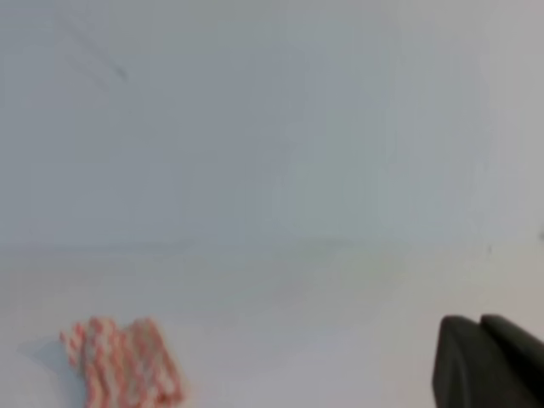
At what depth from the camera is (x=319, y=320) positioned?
0.501 metres

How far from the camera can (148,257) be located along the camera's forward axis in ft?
2.021

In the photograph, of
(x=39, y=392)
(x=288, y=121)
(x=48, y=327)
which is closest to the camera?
(x=39, y=392)

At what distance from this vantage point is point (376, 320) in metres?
0.500

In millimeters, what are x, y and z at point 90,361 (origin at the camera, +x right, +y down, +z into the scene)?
(-141, 117, 427)

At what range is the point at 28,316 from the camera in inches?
20.16

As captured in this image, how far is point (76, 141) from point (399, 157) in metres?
0.362

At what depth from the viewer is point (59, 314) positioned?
515mm

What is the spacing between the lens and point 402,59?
0.536 metres

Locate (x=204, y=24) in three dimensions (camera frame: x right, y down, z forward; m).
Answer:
(-0.059, -0.198, 0.527)

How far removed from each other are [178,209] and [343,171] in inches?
7.85

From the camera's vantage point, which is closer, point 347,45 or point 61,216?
point 347,45

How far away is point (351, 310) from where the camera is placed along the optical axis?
51.6cm

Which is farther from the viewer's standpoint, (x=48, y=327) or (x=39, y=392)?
(x=48, y=327)

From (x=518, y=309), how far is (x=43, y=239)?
53.2 centimetres

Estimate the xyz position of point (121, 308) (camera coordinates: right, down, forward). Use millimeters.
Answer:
(-142, 90, 522)

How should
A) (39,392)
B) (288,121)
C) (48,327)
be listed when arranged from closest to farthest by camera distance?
(39,392)
(48,327)
(288,121)

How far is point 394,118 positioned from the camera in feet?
1.851

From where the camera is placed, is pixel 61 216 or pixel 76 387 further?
pixel 61 216

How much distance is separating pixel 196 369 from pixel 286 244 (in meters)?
0.230

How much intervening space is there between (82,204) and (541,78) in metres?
0.524

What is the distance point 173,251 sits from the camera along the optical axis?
62.8 centimetres

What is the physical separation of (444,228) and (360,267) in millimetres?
120
